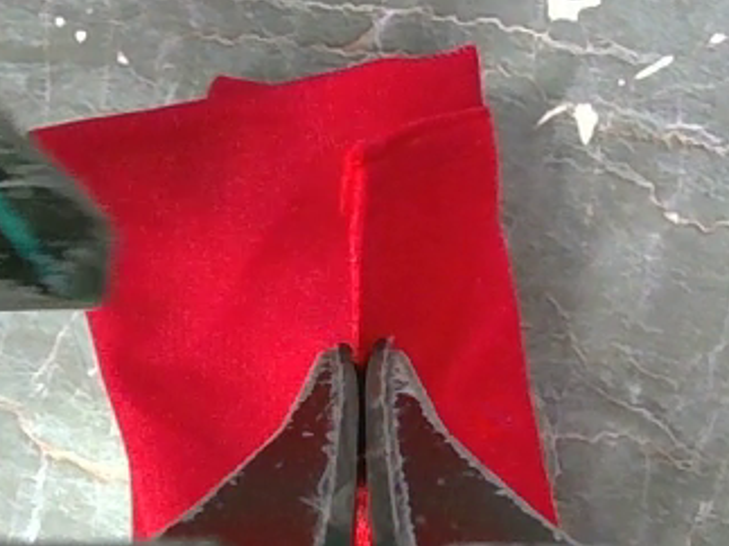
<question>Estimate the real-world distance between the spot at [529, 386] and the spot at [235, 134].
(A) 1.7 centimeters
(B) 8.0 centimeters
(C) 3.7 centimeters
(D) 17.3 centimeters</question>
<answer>B</answer>
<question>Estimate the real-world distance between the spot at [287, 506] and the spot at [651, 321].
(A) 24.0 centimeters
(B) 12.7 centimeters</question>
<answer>B</answer>
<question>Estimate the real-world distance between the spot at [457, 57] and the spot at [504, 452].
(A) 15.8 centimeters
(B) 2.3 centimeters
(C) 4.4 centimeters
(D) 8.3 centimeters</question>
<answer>D</answer>
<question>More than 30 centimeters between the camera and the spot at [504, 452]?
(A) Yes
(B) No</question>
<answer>B</answer>
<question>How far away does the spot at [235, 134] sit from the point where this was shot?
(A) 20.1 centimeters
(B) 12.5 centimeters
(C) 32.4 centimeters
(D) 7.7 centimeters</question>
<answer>A</answer>
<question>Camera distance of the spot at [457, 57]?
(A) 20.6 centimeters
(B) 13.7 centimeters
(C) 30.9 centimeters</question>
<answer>A</answer>
